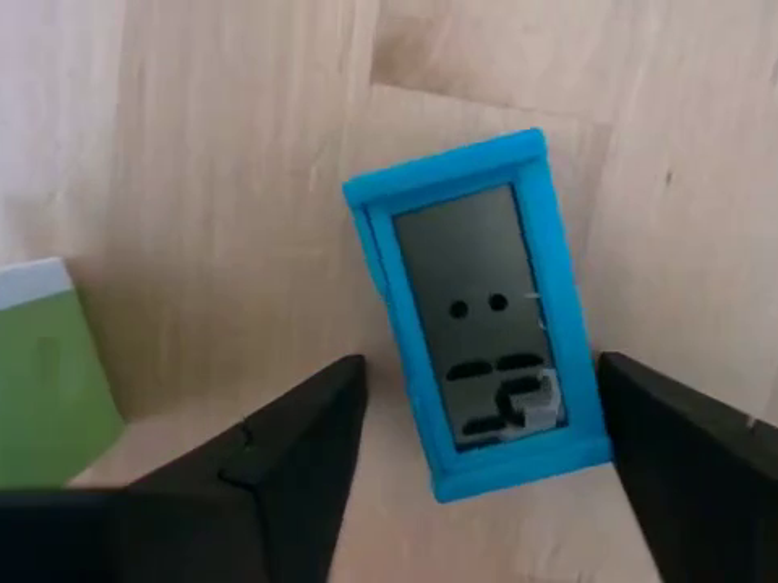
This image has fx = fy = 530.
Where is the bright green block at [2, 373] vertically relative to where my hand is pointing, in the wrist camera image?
It's 1.6 centimeters up.
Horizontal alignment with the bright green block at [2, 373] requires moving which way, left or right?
My answer: left.
